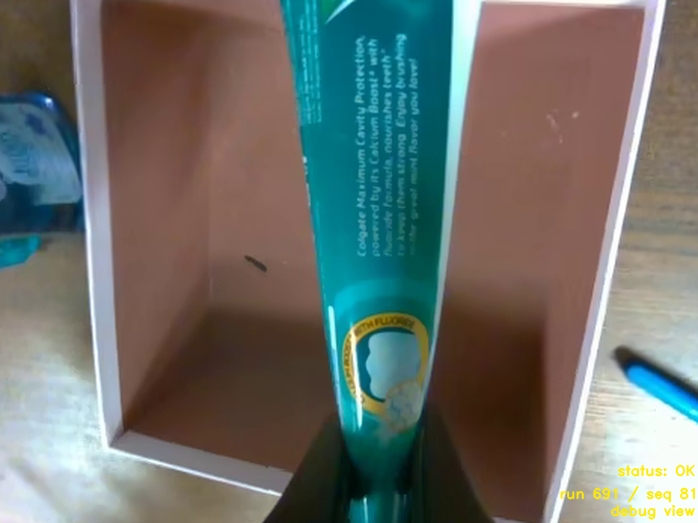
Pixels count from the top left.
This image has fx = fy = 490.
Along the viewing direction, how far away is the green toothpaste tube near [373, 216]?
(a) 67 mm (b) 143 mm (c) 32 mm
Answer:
a
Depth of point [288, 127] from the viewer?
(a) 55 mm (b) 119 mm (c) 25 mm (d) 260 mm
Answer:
d
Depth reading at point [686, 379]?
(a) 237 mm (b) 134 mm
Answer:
a
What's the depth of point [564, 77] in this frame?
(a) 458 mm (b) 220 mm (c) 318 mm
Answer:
b
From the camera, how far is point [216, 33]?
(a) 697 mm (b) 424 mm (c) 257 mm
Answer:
c
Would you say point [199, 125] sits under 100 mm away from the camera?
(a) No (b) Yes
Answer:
a
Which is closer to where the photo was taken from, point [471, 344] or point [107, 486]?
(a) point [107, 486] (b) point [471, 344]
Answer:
b
